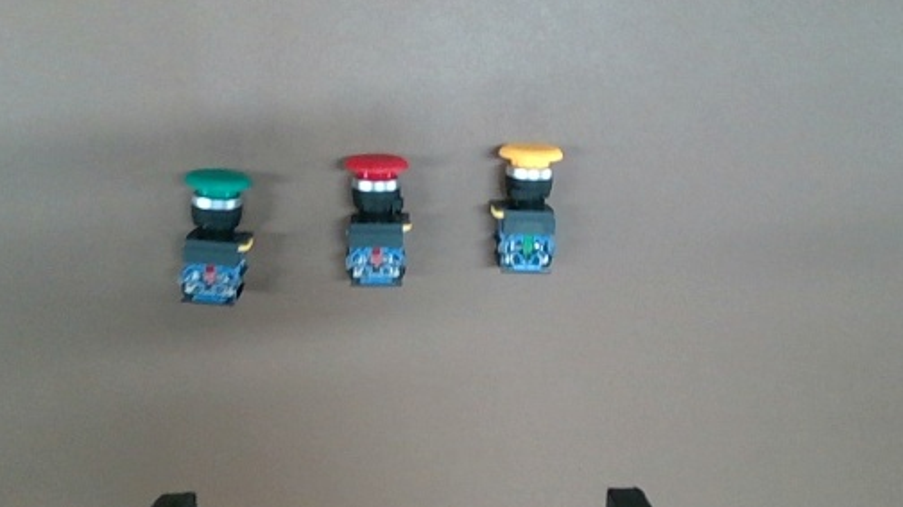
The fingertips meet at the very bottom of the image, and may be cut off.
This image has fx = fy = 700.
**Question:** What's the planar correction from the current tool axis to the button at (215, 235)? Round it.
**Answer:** The gripper should go 13 centimetres left and 4 centimetres up.

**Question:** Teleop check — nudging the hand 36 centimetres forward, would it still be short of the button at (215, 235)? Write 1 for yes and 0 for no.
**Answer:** 0

